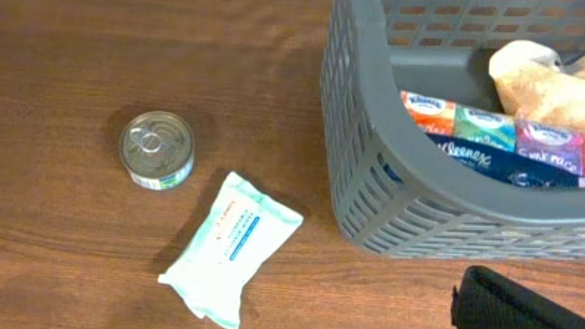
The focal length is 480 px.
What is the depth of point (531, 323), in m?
0.07
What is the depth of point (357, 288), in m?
0.45
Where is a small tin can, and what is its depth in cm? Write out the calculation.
Pixel: (156, 142)
Edges: (156, 111), (156, 189)
Apparent size = 189 - 111 = 78 px
Real size ≈ 8.1 cm
Depth = focal length × real size / apparent size = 480 × 8.1 / 78 = 49.8 cm
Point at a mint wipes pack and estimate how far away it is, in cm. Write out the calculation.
Pixel: (248, 226)
Edges: (193, 311), (267, 196)
Apparent size = √((267 - 193)² + (311 - 196)²) = 137 px
Real size ≈ 12.7 cm
Depth = focal length × real size / apparent size = 480 × 12.7 / 137 = 44.5 cm
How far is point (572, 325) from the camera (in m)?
0.07
